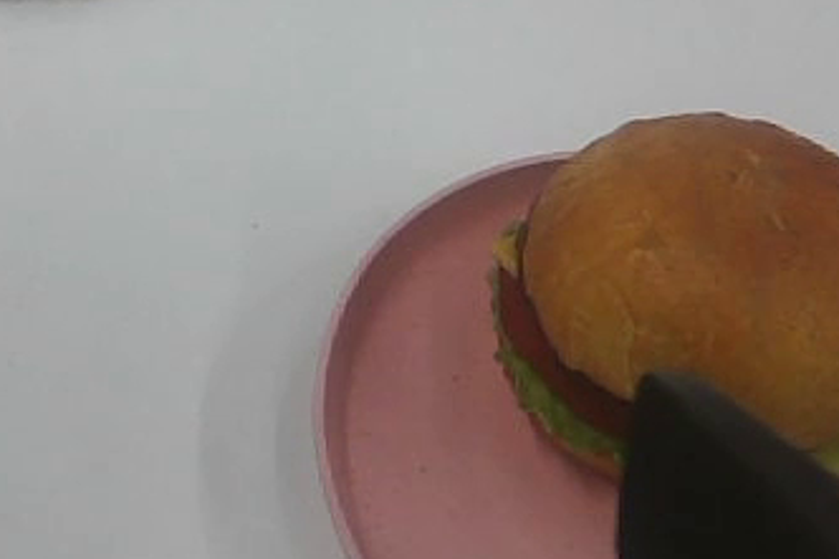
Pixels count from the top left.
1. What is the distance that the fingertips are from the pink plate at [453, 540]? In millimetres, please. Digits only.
255
